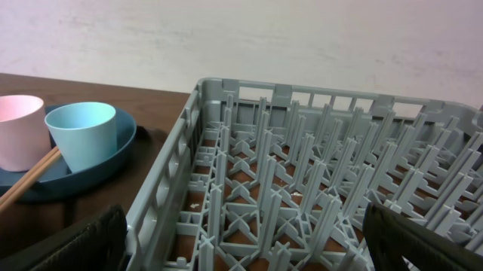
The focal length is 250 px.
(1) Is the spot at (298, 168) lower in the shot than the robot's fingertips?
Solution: No
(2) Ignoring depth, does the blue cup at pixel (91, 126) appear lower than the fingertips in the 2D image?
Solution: No
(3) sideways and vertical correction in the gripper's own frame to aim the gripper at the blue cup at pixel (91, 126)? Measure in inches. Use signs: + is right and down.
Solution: (-6.7, 1.4)
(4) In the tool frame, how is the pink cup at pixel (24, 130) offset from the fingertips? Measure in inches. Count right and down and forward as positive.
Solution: (-10.1, 1.8, 7.5)
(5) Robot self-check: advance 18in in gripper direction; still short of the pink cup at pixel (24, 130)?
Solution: No
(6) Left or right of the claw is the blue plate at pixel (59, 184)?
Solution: left
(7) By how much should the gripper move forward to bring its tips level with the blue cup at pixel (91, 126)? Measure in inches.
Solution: 7.2
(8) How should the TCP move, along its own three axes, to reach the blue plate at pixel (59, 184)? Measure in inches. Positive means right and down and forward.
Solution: (-7.8, 3.5, 5.7)
